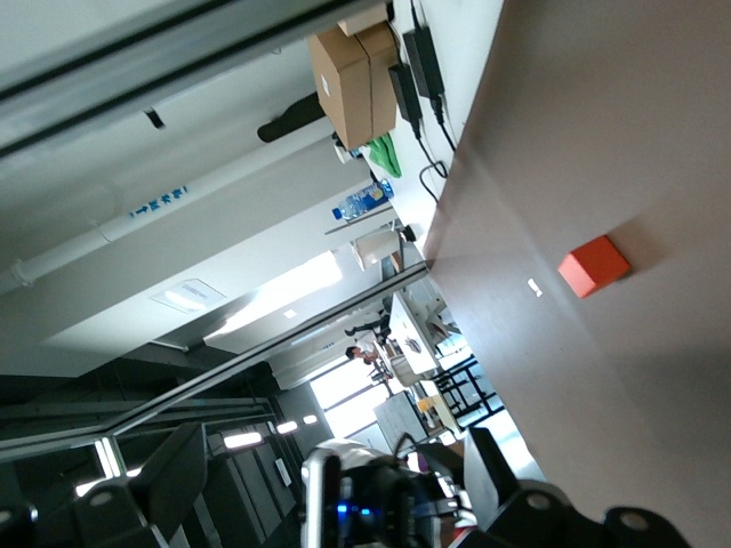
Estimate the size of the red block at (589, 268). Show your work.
Actual size ≈ 6.5 cm
Edges: (568, 284), (615, 250)
Size in pixels = √((615 - 568)² + (284 - 250)²) = 58 px
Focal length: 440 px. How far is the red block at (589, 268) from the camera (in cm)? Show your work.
Distance = focal length · actual size / size in pixels = 440 · 6.5 / 58 = 49.3 cm
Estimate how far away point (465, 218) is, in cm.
89.4
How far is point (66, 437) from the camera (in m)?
1.141
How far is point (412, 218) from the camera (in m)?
1.293
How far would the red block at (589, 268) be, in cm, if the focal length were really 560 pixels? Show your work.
Distance = focal length · actual size / size in pixels = 560 · 6.5 / 58 = 62.8 cm
